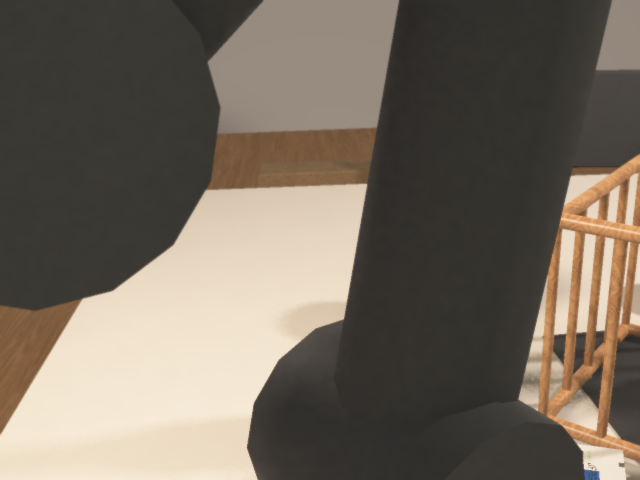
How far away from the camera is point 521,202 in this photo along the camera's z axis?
9.57 inches

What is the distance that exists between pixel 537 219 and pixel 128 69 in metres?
0.13

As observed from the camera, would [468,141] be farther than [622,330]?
No

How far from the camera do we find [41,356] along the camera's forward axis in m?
2.35

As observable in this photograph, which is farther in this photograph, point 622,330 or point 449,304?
point 622,330

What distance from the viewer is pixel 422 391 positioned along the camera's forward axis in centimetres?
25.6

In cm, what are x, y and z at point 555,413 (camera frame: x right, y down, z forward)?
(18.4, 13.6, 62.4)

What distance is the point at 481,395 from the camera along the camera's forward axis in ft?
0.85

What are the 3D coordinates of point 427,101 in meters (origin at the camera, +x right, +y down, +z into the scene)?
(0.033, -0.042, 0.241)

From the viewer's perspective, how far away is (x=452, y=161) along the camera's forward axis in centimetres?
24.0

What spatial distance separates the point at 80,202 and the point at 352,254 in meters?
0.79

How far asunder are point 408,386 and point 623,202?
18.61 inches

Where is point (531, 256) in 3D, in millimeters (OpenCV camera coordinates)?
(67, 5, 251)

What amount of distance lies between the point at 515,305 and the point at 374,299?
45 millimetres

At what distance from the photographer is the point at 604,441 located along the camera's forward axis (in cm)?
58.5

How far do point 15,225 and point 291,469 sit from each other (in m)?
0.15

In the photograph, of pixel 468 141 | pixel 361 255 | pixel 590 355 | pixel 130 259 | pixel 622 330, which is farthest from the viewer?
pixel 622 330

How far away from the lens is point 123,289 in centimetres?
90.0

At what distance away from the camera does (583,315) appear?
0.80 m

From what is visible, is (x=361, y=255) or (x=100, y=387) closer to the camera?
(x=361, y=255)

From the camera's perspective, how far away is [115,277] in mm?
201

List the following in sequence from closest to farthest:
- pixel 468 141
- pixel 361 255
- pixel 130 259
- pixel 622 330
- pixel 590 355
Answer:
pixel 130 259, pixel 468 141, pixel 361 255, pixel 590 355, pixel 622 330

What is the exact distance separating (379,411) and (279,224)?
0.83 metres
